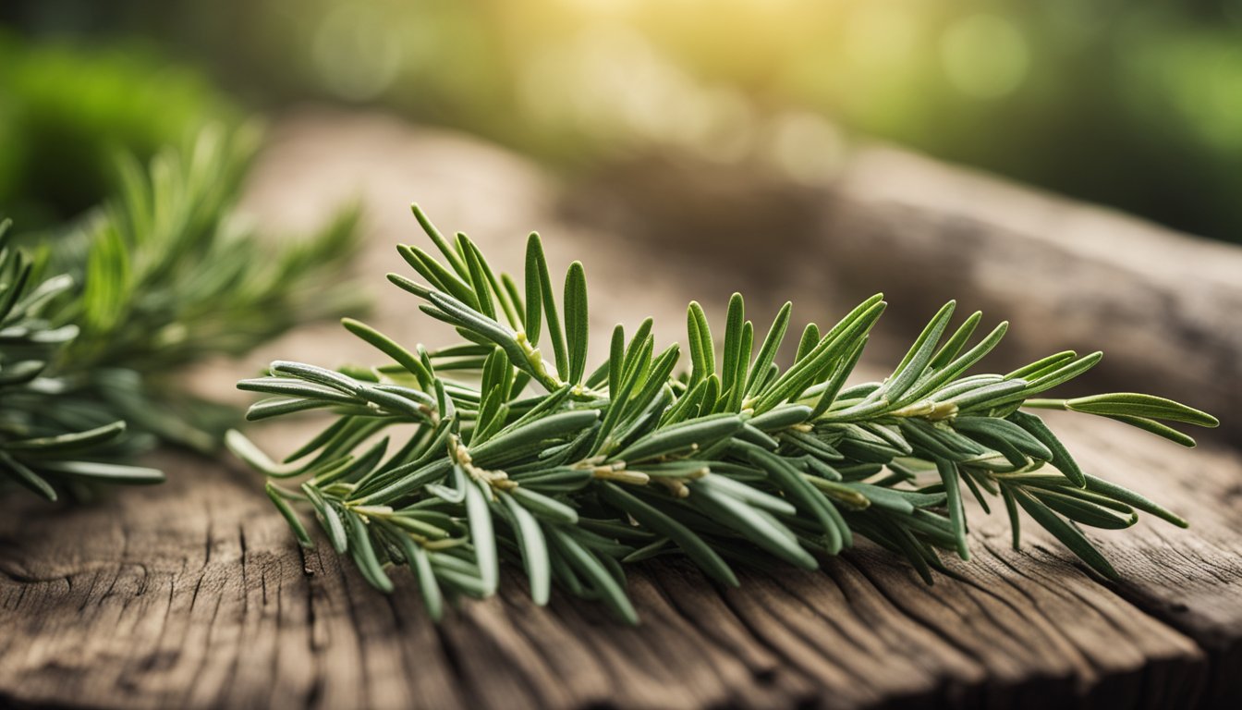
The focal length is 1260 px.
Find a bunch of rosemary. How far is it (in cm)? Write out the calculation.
Pixel: (667, 446)
Edge pixels: (227, 438), (1211, 422)
Apparent size = √((1211 - 227)² + (438 - 422)²) = 984 px
Actual size ≈ 14.5 cm
Depth = focal length · actual size / apparent size = 1260 · 14.5 / 984 = 18.6 cm
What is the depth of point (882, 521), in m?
0.19
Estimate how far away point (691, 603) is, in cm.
18.0
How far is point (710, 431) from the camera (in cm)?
17.3
